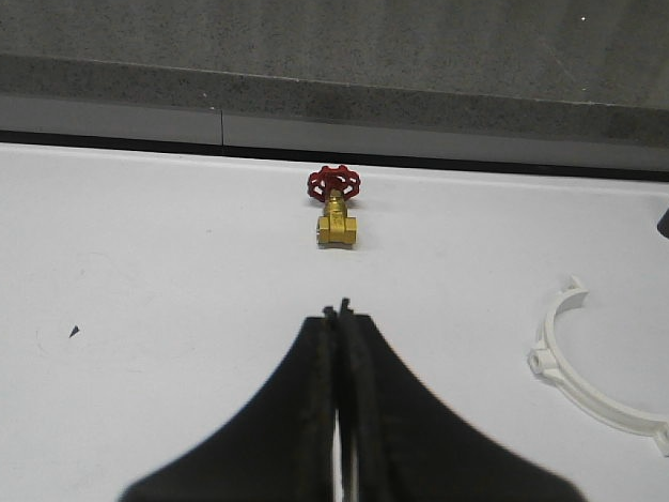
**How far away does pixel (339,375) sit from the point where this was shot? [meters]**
Approximately 0.116 m.

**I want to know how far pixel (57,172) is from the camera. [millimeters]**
It's roughly 514 mm from the lens.

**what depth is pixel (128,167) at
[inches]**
Approximately 21.0 in.

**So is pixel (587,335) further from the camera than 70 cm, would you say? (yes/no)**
No

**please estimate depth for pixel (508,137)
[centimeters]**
57.0 cm or so.

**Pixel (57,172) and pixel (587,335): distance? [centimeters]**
I'd say 50.7 cm.

